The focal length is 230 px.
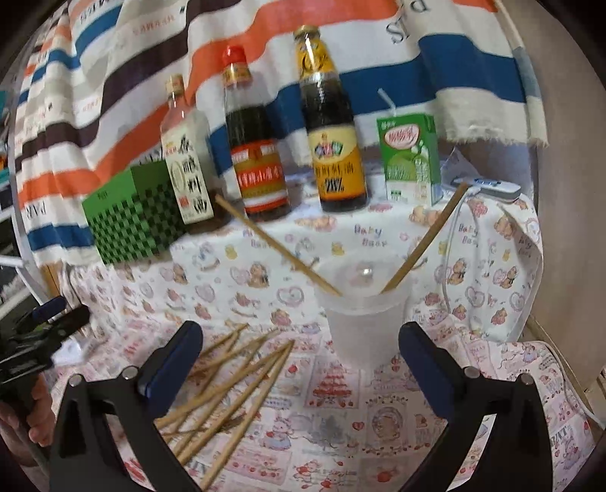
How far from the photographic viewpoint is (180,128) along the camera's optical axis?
250 mm

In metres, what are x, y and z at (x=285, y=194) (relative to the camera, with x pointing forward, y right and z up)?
(0.296, -0.021, 0.080)

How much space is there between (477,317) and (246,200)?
357mm

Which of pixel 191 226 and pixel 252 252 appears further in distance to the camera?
pixel 191 226

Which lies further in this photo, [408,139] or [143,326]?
[143,326]

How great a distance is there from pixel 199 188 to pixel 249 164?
0.269 ft

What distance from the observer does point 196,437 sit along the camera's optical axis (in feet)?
0.534

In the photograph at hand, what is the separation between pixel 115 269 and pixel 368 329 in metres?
0.442

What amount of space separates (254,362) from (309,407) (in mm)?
100

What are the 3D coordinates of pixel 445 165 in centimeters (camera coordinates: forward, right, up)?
(28.2, 21.7, 13.6)

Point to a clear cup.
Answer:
(364,326)

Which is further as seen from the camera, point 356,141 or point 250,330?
point 250,330

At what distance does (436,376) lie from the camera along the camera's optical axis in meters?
0.067

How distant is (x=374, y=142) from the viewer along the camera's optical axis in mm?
273

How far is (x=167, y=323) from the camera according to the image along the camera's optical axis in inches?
14.61

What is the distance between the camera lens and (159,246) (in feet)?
0.929

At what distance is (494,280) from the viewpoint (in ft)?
0.804

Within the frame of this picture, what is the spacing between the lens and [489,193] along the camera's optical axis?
0.210m
